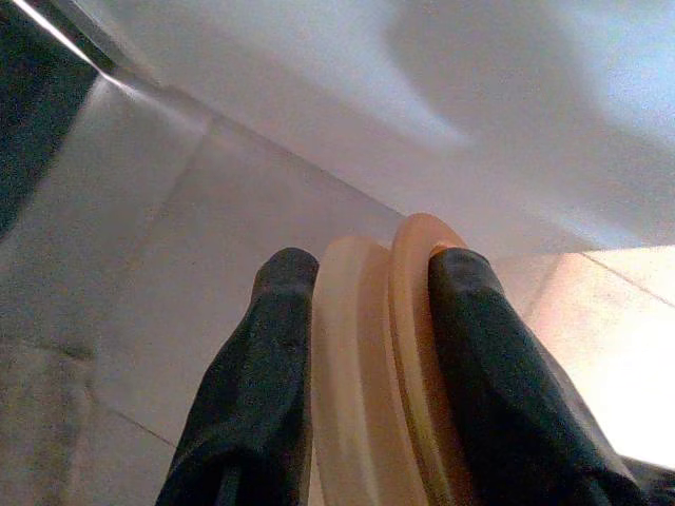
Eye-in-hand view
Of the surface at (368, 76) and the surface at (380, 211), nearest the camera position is the surface at (368, 76).
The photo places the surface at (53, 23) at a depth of 0.591 m.
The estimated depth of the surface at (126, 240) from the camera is 0.694 m.
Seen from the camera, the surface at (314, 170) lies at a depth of 0.689 m.
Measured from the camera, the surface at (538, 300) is 0.669 m away.
